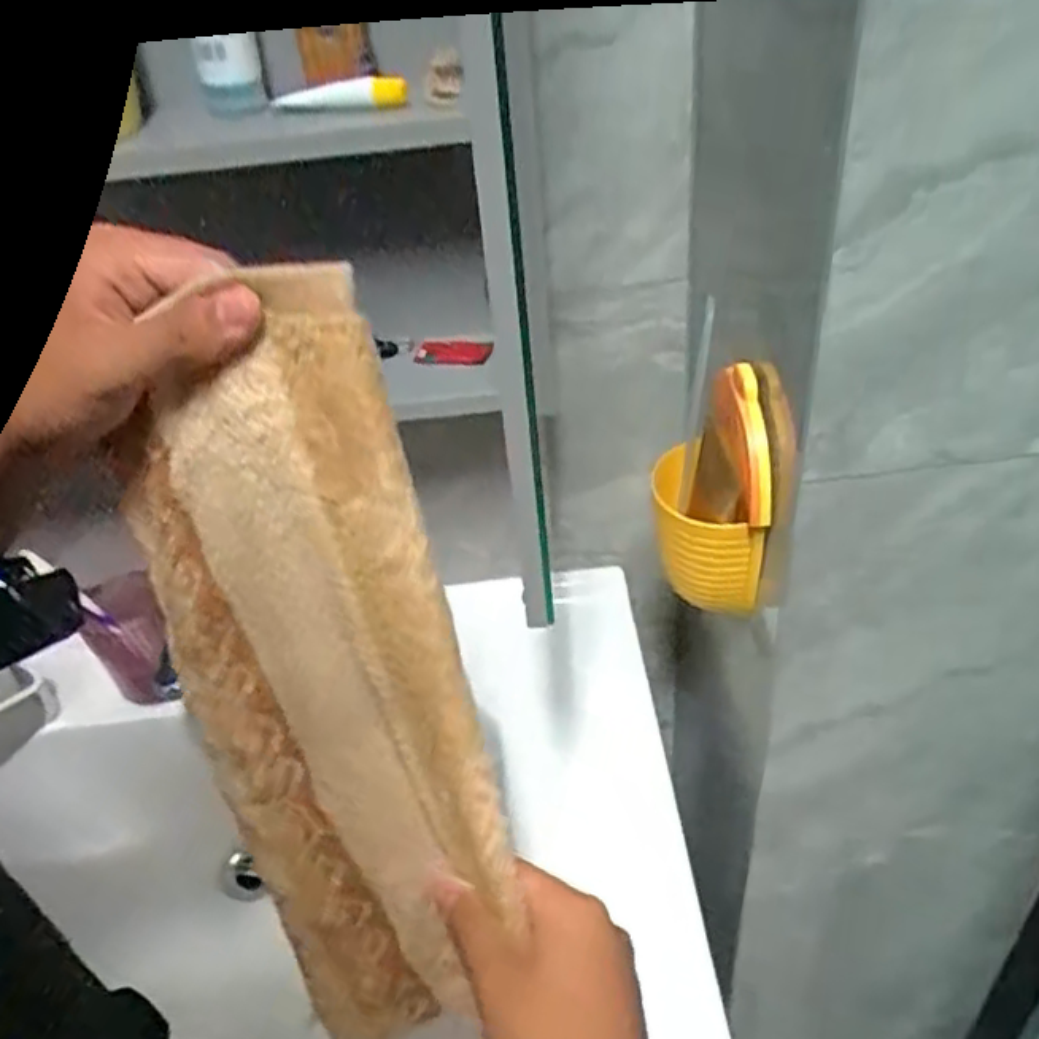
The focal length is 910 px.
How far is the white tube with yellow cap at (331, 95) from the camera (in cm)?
59.8
